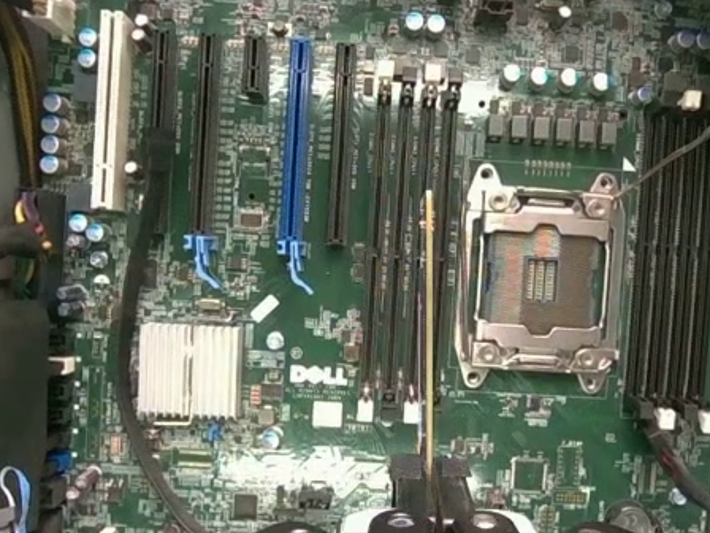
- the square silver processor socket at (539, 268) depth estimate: 284 millimeters
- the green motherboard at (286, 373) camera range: 291 millimeters
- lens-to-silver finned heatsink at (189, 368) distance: 287 millimeters
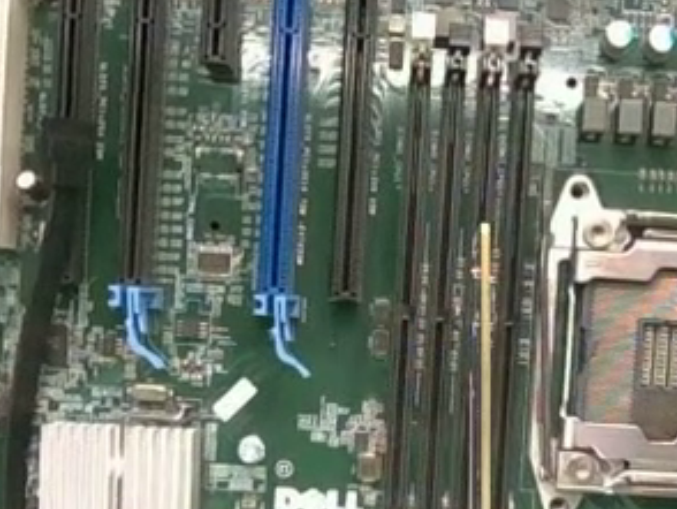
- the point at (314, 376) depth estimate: 270 millimeters
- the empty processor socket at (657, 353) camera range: 261 millimeters
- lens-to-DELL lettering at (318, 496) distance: 266 millimeters
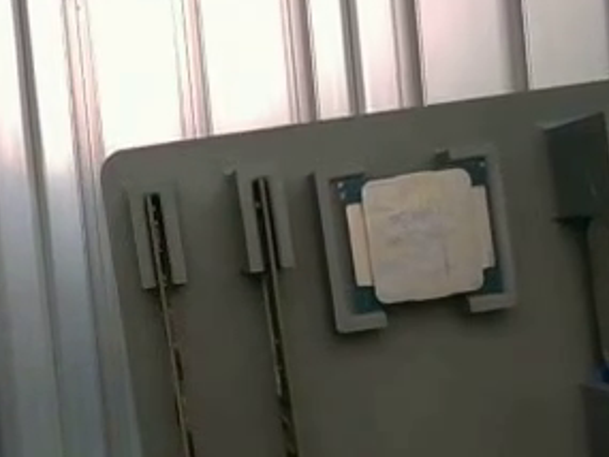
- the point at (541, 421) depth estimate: 317 millimeters
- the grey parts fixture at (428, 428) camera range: 309 millimeters
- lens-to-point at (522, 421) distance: 316 millimeters
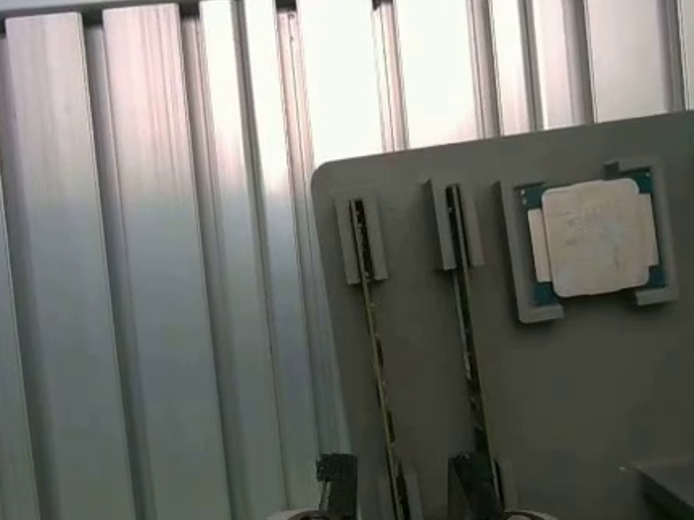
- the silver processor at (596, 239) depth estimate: 242 millimeters
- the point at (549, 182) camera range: 252 millimeters
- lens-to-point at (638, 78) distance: 263 millimeters
